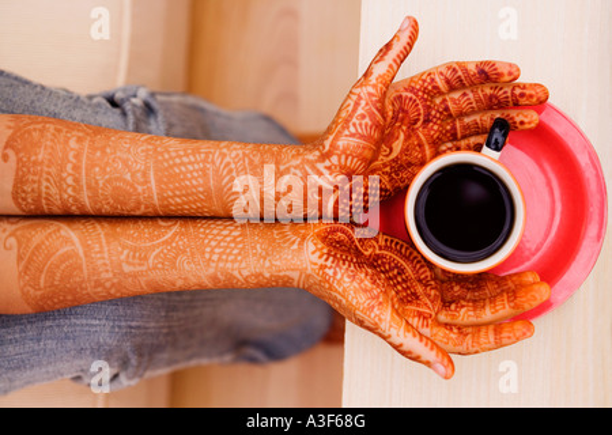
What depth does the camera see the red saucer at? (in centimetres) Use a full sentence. In this image, the depth of the red saucer is roughly 40.5cm.
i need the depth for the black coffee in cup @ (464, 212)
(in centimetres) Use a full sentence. The scene depth at the black coffee in cup @ (464, 212) is 39.2cm.
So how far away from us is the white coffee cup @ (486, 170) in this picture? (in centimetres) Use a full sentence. Measured from the camera, the white coffee cup @ (486, 170) is 37.6cm away.
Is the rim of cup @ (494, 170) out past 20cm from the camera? yes
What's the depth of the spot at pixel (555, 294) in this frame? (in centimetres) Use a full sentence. The estimated depth of the spot at pixel (555, 294) from the camera is 39.3cm.
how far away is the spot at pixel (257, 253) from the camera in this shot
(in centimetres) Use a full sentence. From the lens, the spot at pixel (257, 253) is about 39.8cm away.
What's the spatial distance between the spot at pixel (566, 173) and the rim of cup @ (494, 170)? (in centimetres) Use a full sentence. Between the spot at pixel (566, 173) and the rim of cup @ (494, 170), the distance is 6.7cm.
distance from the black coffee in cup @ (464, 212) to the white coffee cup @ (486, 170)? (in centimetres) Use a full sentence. A string stretched from the black coffee in cup @ (464, 212) to the white coffee cup @ (486, 170) would measure 3.5cm.
